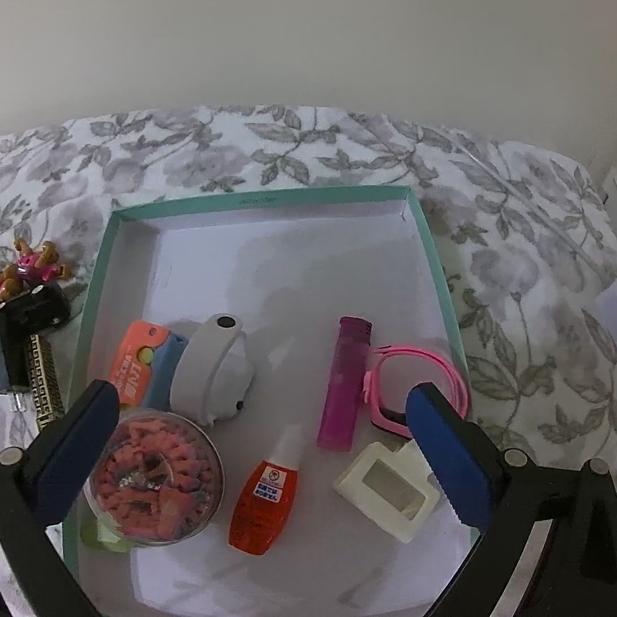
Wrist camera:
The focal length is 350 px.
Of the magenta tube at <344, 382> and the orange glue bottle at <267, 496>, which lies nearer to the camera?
the orange glue bottle

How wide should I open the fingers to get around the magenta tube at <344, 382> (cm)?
2.0 cm

